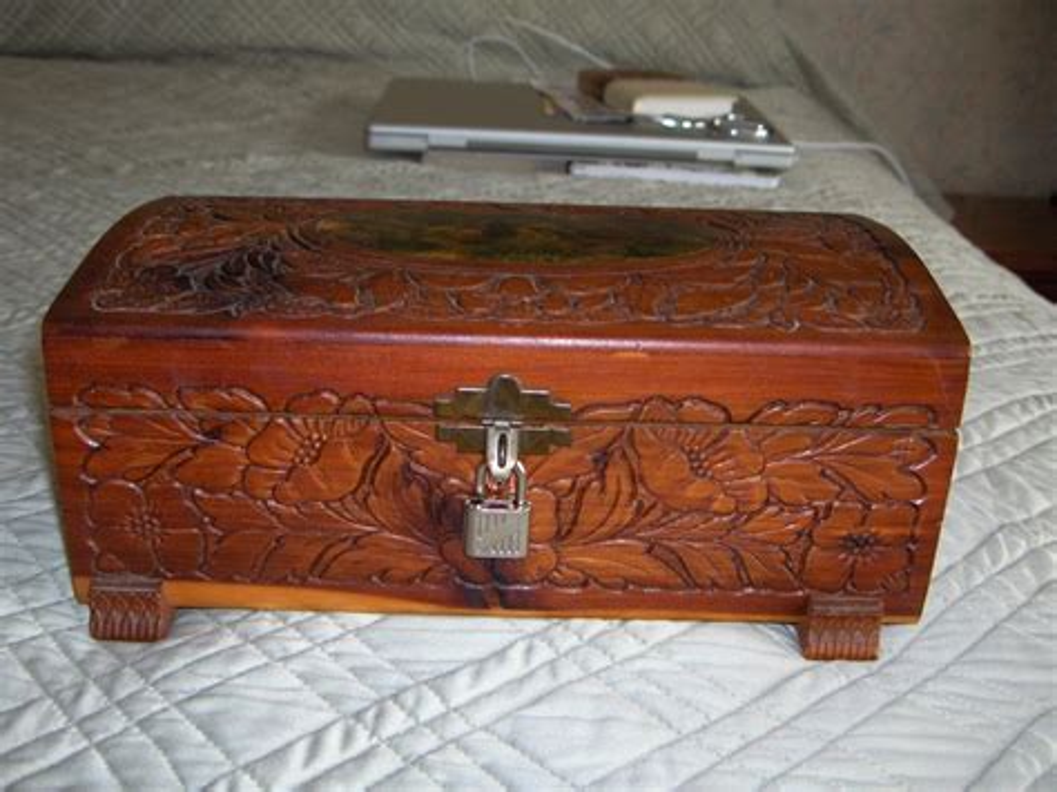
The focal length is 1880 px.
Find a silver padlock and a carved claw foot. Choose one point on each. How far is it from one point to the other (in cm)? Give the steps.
Silver padlock: at (498, 518), depth ≈ 60.3 cm
Carved claw foot: at (128, 610), depth ≈ 60.2 cm
Difference across the image ≈ 12.2 cm
Depth difference = 60.3 - 60.2 = 0.1 cm
Total distance = sqrt(difference across the image^2 + depth difference^2) = sqrt(12.2^2 + 0.1^2) = 12.2 cm
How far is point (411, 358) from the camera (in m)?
0.59
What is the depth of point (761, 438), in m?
0.60
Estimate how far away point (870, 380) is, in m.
0.60
